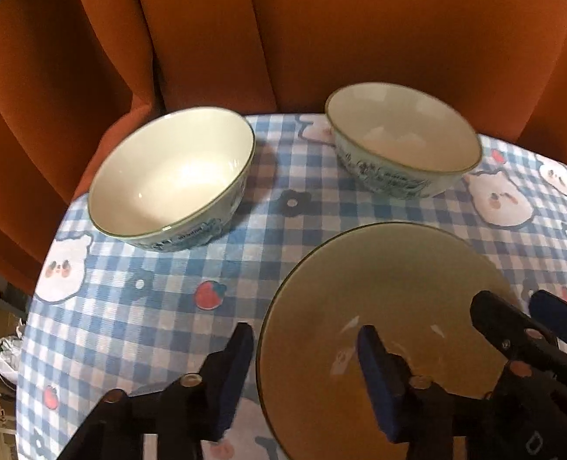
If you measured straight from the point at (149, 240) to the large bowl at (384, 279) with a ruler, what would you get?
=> 12.3 centimetres
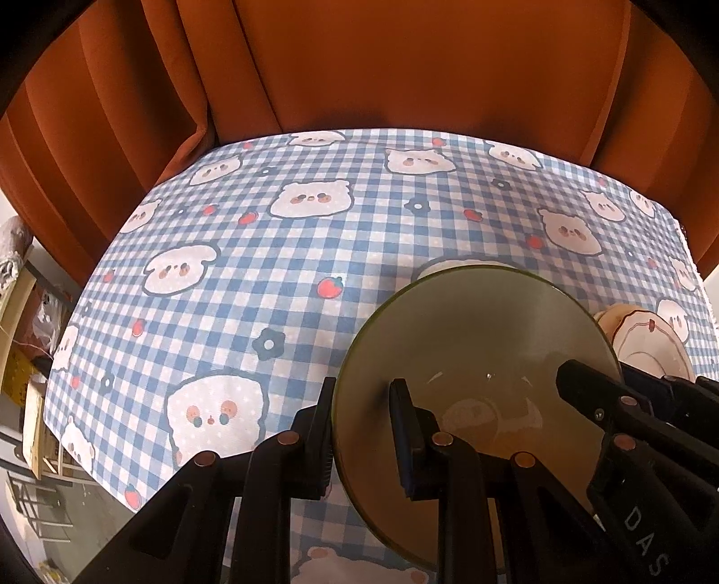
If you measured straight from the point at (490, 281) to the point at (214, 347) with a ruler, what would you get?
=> 21.8 centimetres
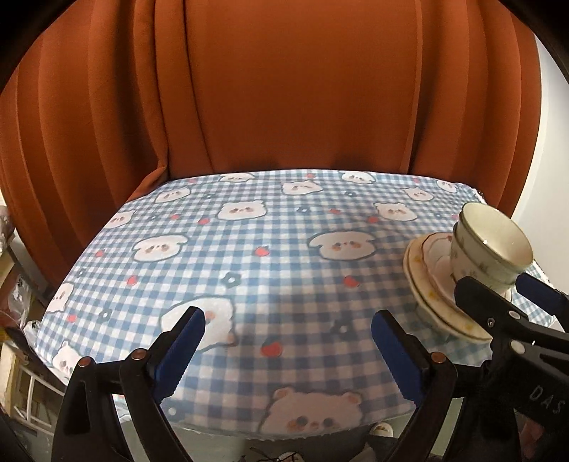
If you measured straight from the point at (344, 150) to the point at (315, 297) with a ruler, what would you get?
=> 44.0 centimetres
